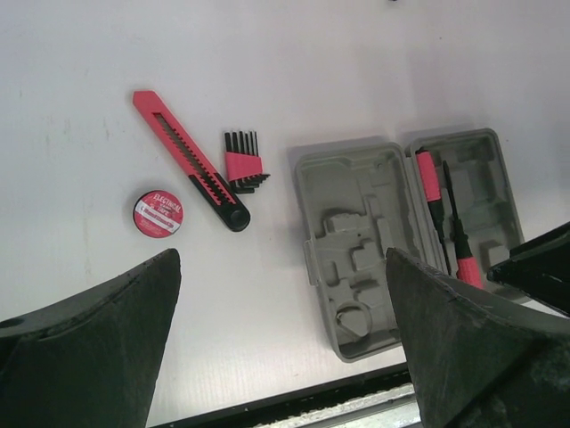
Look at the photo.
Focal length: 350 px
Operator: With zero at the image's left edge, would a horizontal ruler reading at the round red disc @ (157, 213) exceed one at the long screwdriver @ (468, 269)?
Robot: no
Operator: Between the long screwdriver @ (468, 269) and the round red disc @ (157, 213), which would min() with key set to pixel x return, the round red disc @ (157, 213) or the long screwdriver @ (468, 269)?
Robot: the round red disc
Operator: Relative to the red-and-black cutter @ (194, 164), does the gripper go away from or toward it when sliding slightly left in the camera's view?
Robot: toward
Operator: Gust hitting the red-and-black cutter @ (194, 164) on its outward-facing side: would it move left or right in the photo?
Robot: right
